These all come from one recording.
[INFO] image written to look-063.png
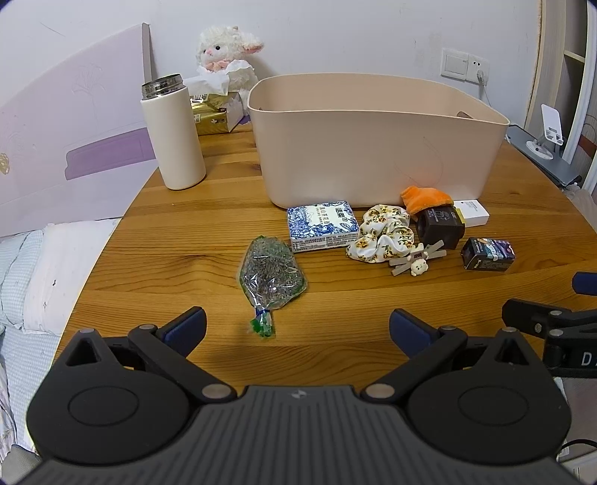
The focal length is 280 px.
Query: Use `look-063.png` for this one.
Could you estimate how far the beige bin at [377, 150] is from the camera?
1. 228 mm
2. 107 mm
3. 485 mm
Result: 1. 228 mm
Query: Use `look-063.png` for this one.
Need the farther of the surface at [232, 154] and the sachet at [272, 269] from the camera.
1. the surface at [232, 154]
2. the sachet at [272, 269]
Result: 1. the surface at [232, 154]
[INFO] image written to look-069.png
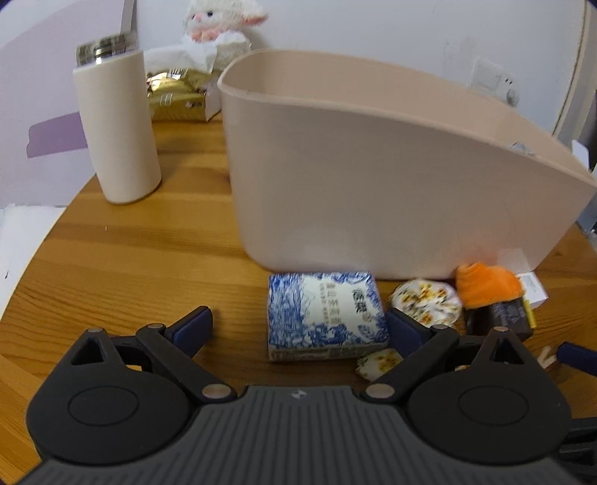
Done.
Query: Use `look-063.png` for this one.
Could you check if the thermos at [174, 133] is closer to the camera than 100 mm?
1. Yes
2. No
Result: 2. No
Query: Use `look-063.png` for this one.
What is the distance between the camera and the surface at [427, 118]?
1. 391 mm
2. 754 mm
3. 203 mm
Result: 3. 203 mm
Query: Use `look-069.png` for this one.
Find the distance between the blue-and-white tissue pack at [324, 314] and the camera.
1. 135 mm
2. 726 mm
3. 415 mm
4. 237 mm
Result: 1. 135 mm
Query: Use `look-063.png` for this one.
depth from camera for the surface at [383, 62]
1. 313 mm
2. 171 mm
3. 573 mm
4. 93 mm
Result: 3. 573 mm
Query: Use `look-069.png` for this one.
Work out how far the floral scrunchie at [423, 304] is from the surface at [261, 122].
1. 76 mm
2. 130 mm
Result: 2. 130 mm
